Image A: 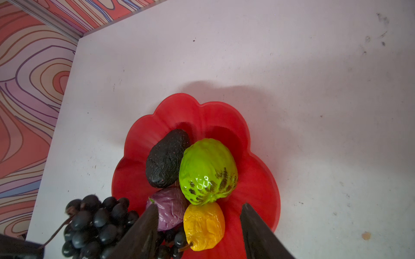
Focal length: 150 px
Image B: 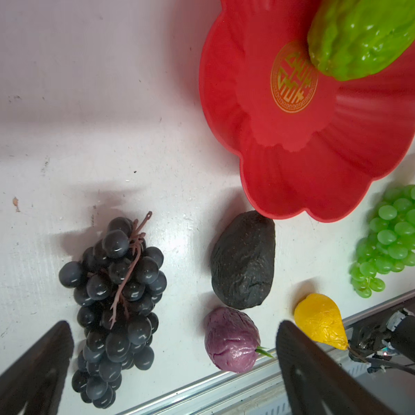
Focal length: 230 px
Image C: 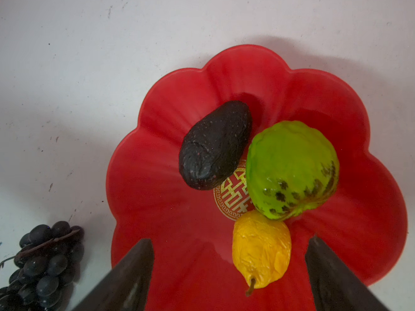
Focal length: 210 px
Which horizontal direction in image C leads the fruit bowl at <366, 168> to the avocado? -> left
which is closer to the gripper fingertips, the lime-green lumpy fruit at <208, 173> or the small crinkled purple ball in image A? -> the lime-green lumpy fruit
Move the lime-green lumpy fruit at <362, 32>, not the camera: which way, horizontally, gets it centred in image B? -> left
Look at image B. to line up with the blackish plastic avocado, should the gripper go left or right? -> right
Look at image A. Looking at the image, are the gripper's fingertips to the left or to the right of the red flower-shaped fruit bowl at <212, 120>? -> left
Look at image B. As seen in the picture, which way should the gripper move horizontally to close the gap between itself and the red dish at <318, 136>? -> right
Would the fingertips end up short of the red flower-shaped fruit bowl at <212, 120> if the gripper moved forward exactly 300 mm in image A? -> no
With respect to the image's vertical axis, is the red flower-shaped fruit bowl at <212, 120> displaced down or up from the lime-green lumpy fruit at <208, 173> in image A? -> up
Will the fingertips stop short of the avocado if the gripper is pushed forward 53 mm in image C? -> yes
